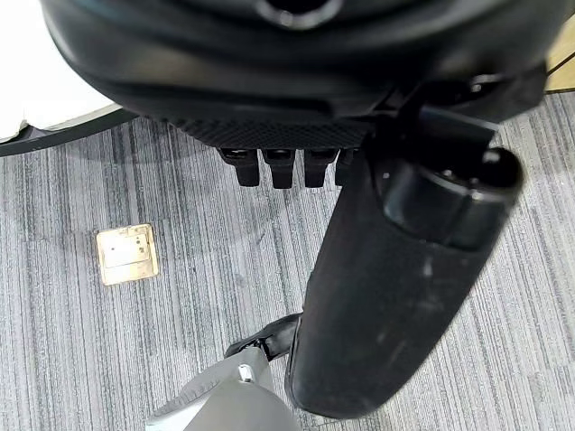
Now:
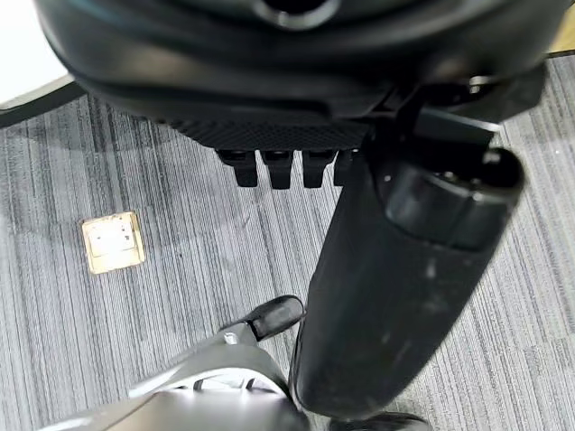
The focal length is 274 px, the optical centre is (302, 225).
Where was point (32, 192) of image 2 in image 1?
[47, 199]
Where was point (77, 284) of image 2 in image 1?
[88, 295]
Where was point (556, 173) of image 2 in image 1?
[560, 204]
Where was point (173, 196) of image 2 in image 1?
[190, 210]
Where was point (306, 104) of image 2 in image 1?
on the gripper
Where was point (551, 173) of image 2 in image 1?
[556, 204]
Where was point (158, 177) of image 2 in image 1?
[176, 191]
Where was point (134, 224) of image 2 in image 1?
[149, 236]
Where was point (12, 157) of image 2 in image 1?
[29, 164]
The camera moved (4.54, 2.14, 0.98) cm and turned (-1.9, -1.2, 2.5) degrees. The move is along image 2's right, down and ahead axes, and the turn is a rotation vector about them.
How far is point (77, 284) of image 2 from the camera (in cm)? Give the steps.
Same point in image 1: (88, 295)
Lens distortion: small
With the camera's turn undone = (88, 295) rotated by (1.9, 1.2, -2.5) degrees = (102, 293)
Shift in x = 102 - 77 = 25 px
Pixels from centre = 102 - 302 = -200 px
Depth = (focal length * move right - pixels from centre * move ahead) / shift = (274 * 4.54 - (-200) * 0.98) / 25 = (1243.96 - (-196)) / 25 = 1439.96 / 25 = 57.6 cm
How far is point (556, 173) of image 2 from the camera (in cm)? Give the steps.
Same point in image 1: (560, 204)
Lens distortion: small
With the camera's turn undone = (560, 204) rotated by (1.9, 1.2, -2.5) degrees = (571, 183)
Shift in x = 571 - 556 = 15 px
Pixels from centre = 571 - 302 = 269 px
Depth = (focal length * move right - pixels from centre * move ahead) / shift = (274 * 4.54 - 269 * 0.98) / 15 = (1243.96 - 263.62) / 15 = 980.34 / 15 = 65.4 cm
